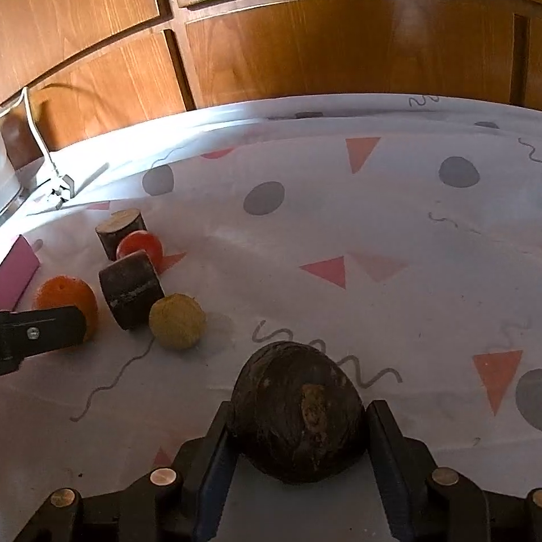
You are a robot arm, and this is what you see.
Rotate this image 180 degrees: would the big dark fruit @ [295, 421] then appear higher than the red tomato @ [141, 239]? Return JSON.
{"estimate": "yes"}
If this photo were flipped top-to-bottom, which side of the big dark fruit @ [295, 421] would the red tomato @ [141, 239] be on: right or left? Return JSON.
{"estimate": "left"}
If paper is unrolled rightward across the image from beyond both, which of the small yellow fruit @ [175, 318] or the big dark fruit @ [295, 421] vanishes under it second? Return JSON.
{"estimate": "the big dark fruit"}
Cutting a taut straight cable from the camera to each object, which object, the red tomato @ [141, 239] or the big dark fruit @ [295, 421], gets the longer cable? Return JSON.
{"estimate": "the red tomato"}
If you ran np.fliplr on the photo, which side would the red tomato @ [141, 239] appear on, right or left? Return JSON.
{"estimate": "right"}
